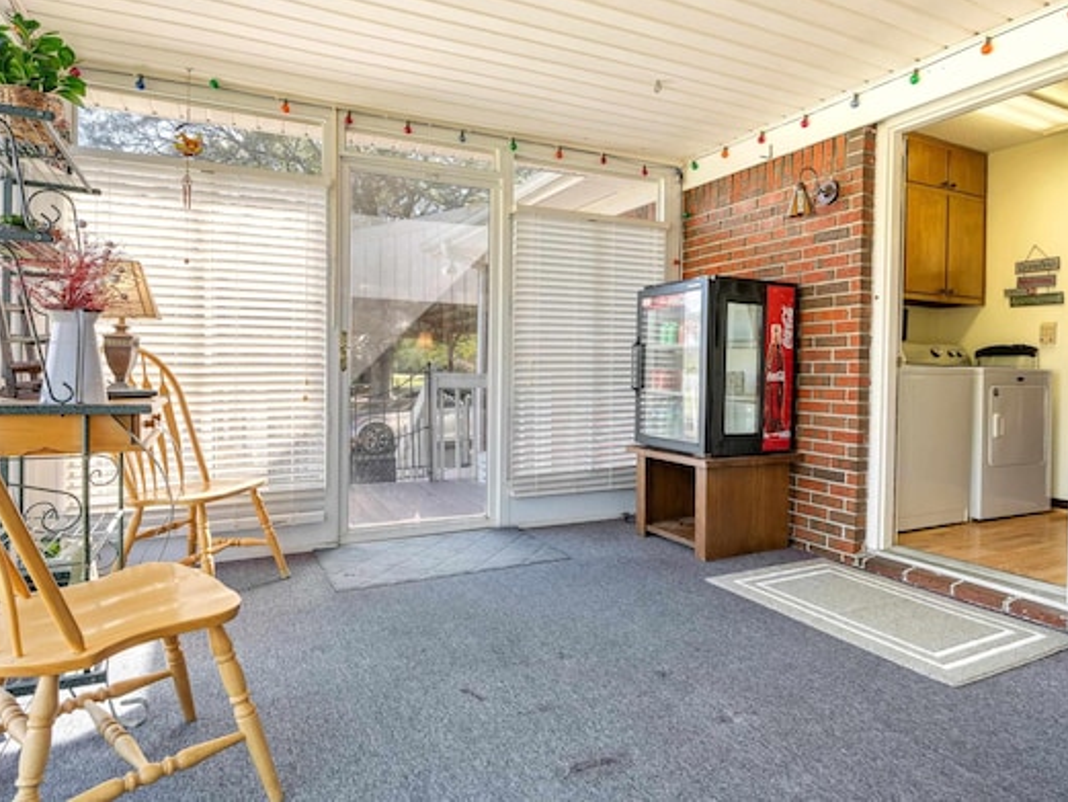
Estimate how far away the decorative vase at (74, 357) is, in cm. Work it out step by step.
Edges: (74, 309), (74, 403)
Real size ≈ 24.0 cm
Size in pixels = 403 - 309 = 94 px
Focal length ≈ 670 px
Distance = focal length * real size / size in pixels = 670 * 24.0 / 94 = 171.1 cm
